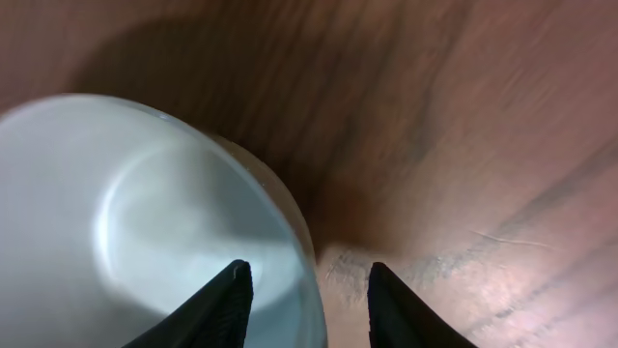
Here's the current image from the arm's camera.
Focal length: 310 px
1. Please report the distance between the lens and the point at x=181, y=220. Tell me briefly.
Approximately 12.7 cm.
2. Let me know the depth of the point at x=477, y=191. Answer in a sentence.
It's 10.2 cm away.
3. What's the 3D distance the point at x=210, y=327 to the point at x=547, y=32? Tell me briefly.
About 11.9 cm, straight-line.
